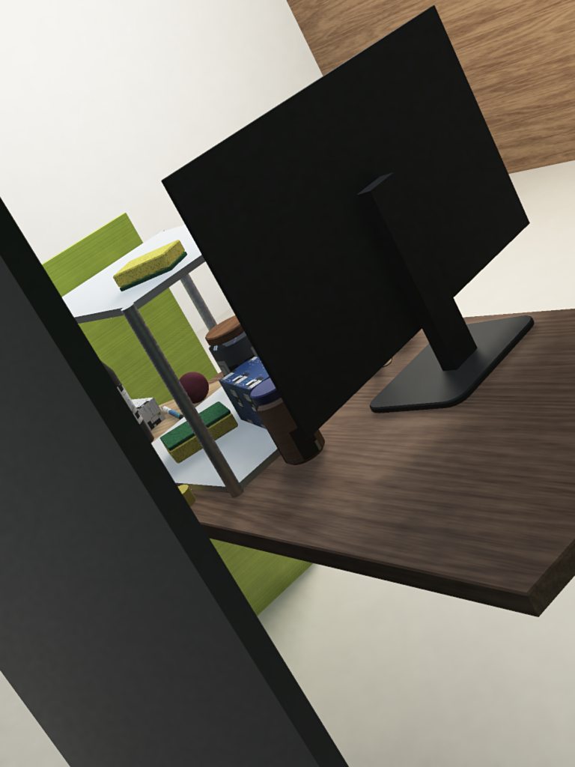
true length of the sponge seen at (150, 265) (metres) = 0.10
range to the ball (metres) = 1.82
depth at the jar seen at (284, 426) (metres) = 1.37
